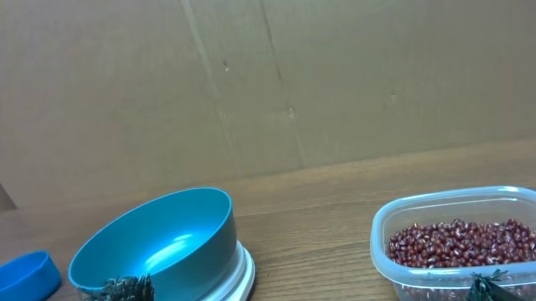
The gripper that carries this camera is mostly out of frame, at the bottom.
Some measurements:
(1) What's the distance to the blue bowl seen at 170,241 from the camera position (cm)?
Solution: 41.2 cm.
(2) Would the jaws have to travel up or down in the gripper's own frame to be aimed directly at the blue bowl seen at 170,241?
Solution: Down.
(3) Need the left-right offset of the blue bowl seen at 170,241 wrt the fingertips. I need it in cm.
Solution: 18.4 cm left.
